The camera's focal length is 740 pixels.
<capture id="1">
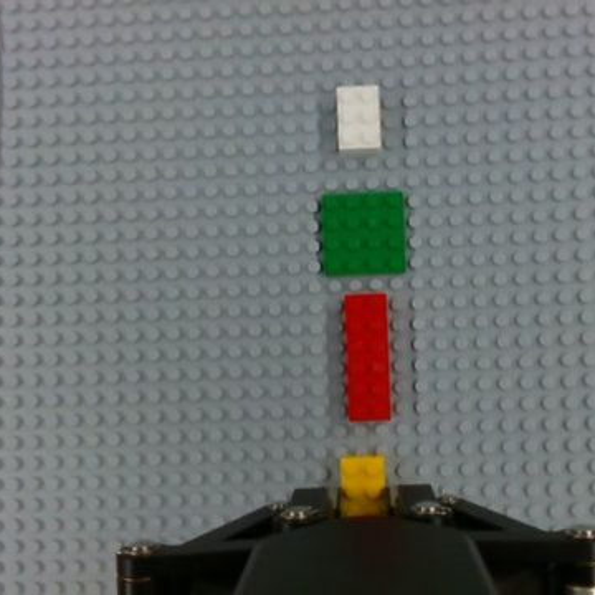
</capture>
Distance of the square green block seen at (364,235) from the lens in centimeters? 28.6
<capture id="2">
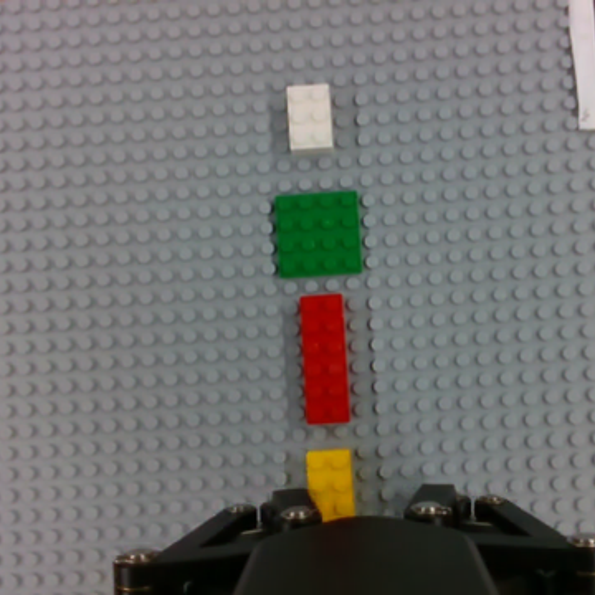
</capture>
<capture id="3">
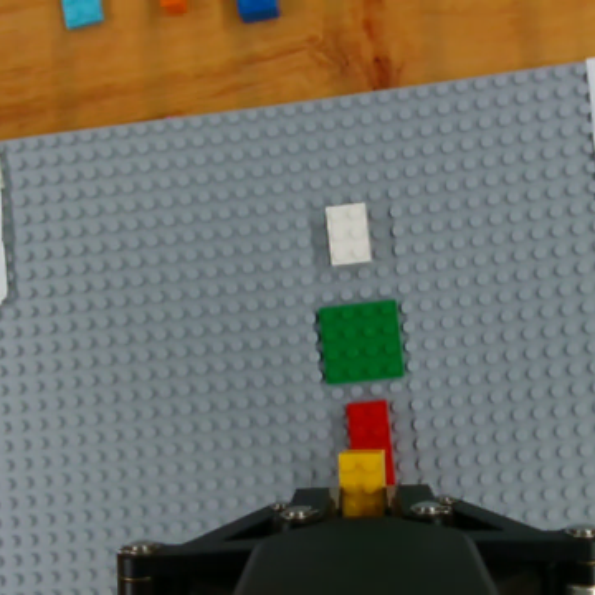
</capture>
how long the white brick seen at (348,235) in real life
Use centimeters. 2.4
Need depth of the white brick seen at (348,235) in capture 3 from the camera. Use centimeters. 29.8
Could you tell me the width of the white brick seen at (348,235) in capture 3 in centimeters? 1.6
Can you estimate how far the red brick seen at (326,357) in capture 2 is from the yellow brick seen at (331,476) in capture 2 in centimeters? 4.3
